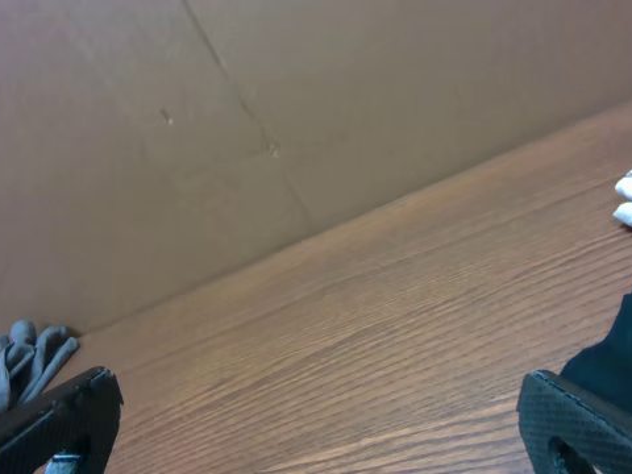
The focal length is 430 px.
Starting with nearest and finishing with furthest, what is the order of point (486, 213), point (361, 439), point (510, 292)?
1. point (361, 439)
2. point (510, 292)
3. point (486, 213)

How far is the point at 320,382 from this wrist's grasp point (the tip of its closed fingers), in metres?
0.298

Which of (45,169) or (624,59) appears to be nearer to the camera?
(624,59)

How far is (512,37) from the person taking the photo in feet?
1.757

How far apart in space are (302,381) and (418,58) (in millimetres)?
420

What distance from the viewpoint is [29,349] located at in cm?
67.6

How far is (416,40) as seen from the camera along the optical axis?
538 millimetres

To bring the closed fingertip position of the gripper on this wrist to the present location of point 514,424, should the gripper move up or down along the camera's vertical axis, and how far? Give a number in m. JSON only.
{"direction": "down", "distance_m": 0.083}

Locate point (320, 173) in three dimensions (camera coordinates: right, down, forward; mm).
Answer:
(7, -93, 622)

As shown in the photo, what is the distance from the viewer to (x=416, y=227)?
533mm

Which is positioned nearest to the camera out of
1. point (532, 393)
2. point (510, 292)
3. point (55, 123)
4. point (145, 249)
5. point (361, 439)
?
point (532, 393)

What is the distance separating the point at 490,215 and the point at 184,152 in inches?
16.31

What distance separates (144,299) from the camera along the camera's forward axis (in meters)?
0.728

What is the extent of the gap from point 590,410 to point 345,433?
10.82 inches

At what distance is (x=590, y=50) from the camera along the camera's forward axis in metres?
0.541

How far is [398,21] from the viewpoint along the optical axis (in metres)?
0.528

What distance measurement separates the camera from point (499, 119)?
22.94 inches

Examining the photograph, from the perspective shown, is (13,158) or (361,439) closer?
(361,439)

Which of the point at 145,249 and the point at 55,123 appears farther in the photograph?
the point at 145,249

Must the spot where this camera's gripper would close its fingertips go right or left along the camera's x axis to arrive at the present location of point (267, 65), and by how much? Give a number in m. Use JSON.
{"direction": "left", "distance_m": 0.063}

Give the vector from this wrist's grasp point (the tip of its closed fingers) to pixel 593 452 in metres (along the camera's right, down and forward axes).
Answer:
(0.046, 0.002, -0.024)

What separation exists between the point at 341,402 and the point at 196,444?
0.144m

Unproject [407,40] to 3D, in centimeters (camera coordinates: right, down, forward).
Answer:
(11.6, -25.0, 53.8)

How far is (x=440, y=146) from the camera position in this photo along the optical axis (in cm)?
60.1

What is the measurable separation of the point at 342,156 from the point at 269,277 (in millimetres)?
202

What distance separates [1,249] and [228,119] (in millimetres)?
436

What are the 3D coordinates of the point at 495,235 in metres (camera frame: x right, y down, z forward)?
(0.186, -0.002, 0.440)
